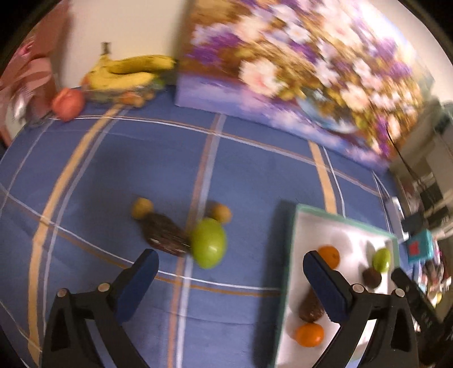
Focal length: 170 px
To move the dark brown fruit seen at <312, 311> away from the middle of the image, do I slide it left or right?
right
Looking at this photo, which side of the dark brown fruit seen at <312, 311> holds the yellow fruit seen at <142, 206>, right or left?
left
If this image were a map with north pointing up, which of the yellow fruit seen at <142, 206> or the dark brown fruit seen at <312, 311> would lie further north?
the yellow fruit
